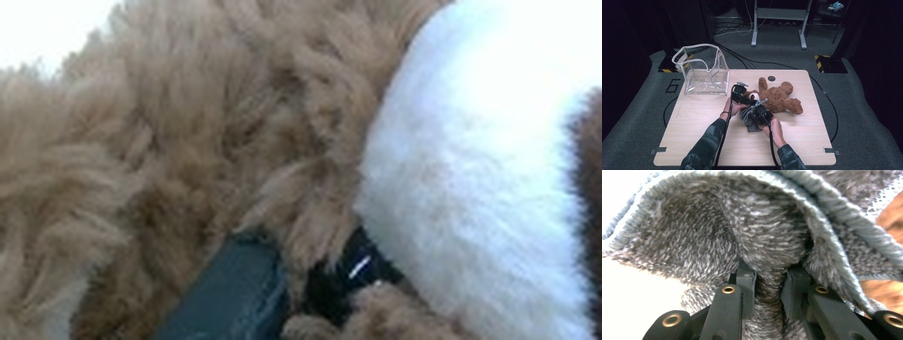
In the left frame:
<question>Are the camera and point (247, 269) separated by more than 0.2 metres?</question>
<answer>no</answer>
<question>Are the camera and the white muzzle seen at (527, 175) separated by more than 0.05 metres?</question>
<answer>yes</answer>
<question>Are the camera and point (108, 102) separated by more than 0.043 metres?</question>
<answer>yes</answer>
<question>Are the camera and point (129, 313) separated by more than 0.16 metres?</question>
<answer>no</answer>
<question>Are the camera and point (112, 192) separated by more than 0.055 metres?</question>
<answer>yes</answer>
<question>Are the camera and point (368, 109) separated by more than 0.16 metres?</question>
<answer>no</answer>
